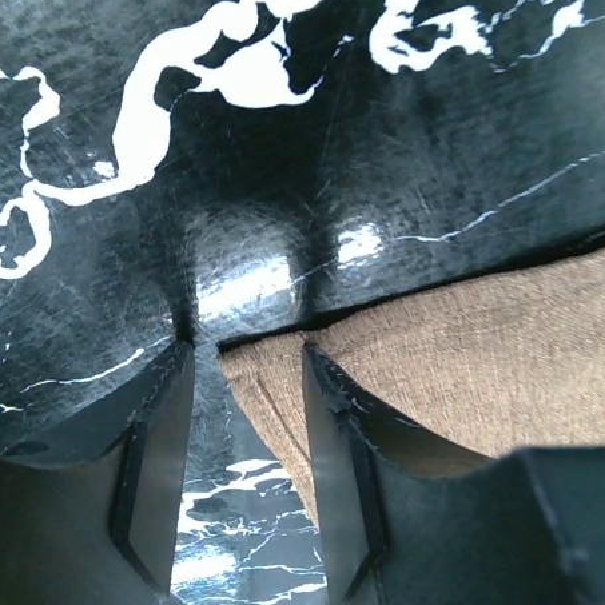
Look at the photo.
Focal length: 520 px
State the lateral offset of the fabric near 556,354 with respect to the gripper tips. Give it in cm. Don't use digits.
nine centimetres right
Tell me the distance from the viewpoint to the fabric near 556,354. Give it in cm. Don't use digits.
sixteen centimetres
